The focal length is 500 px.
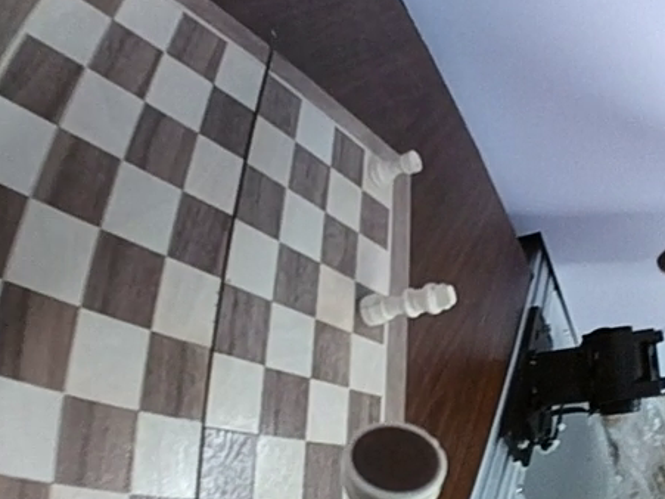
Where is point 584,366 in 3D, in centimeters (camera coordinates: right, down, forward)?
(25.9, 12.0, 45.7)

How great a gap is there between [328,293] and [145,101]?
133 millimetres

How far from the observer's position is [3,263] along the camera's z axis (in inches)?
5.54

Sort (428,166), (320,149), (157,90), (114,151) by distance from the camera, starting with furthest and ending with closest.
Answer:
(428,166)
(320,149)
(157,90)
(114,151)

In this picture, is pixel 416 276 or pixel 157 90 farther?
pixel 416 276

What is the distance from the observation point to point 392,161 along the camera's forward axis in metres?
0.345

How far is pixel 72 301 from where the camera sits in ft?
0.517

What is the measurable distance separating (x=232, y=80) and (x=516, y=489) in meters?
0.446

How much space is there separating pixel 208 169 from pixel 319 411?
0.414 feet

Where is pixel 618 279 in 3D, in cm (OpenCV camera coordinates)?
(42.8, 4.3, 65.9)

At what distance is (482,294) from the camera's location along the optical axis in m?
0.472

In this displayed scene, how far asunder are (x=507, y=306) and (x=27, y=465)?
1.598 ft

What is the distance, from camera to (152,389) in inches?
6.78

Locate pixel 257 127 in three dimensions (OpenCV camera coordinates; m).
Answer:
(-0.039, -0.062, 0.247)

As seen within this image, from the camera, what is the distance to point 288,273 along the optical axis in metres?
0.242

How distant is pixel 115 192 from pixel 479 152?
0.519 m

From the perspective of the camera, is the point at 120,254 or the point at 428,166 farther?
the point at 428,166

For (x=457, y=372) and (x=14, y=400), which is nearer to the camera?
(x=14, y=400)

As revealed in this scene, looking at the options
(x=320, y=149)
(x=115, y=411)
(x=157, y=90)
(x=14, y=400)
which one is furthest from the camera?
(x=320, y=149)

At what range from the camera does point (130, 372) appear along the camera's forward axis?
16.8 centimetres

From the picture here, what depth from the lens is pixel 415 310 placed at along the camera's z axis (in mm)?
259

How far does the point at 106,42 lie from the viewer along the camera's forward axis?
18.8 cm

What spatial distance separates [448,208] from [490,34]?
226 mm
